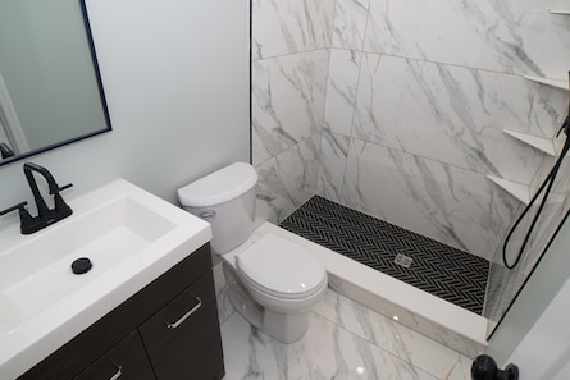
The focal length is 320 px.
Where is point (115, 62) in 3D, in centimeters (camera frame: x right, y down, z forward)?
(-58, -44, 112)

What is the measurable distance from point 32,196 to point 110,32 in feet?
1.93

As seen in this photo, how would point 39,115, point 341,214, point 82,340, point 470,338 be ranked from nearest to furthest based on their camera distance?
point 82,340, point 39,115, point 470,338, point 341,214

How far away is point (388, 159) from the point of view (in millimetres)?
2245

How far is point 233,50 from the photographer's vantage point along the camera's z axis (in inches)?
60.5

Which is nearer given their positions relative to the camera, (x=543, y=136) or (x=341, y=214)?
(x=543, y=136)

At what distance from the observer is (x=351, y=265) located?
6.40 ft

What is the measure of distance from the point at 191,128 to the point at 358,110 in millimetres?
1230

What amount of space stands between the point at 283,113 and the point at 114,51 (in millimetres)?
1055

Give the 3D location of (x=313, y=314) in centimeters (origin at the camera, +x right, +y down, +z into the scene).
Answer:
(16, 71, 183)

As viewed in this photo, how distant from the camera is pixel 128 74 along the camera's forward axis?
117 centimetres

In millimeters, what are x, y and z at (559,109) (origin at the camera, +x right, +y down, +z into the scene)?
(1362, -398, 1608)

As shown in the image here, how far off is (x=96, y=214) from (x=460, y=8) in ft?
6.44

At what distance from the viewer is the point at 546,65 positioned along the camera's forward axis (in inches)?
62.6

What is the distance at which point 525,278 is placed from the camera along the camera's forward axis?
45.5 inches

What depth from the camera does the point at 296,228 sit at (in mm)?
2388

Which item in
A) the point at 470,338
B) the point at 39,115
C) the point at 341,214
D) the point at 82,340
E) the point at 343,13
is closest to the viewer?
the point at 82,340

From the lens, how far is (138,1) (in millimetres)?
1122

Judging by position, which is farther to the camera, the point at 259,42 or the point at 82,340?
the point at 259,42

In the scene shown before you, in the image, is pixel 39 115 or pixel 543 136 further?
pixel 543 136

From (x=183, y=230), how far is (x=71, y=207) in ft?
1.38

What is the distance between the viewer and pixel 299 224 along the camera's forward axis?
243 centimetres

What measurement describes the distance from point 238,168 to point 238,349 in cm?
93
